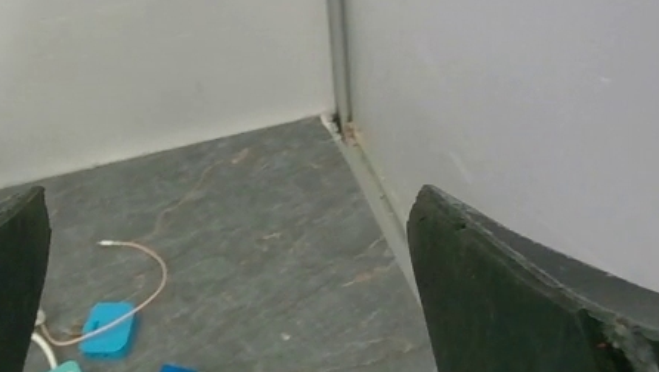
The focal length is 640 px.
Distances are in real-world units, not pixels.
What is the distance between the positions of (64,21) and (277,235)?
40.5cm

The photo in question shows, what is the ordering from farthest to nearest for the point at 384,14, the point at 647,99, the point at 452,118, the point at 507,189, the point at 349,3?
1. the point at 349,3
2. the point at 384,14
3. the point at 452,118
4. the point at 507,189
5. the point at 647,99

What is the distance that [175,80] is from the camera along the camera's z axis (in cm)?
91.0

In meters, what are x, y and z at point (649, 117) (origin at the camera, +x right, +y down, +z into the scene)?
(0.167, -0.038, 0.363)

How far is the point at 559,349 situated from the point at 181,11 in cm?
83.7

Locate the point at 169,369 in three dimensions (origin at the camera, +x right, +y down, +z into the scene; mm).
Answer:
(-162, 184, 640)

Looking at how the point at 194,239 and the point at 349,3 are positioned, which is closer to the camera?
the point at 194,239

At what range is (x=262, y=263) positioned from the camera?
2.550 ft

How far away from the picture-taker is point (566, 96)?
1.409 feet

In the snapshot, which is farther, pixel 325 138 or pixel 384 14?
pixel 325 138

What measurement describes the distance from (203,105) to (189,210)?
0.185 m

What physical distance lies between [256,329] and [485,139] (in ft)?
1.061

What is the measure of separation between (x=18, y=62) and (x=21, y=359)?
2.677ft

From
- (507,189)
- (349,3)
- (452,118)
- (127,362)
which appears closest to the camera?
(507,189)

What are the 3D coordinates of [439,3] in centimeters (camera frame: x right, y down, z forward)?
(9.8, -16.5, 58.3)

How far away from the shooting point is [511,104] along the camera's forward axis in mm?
503

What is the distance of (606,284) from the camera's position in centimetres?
9.7

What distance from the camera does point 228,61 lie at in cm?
91.7

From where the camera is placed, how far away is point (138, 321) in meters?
0.721

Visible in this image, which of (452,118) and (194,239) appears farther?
(194,239)

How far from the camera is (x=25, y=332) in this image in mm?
128

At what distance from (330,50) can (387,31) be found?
21.5cm

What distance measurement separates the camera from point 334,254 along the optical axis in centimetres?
78.3
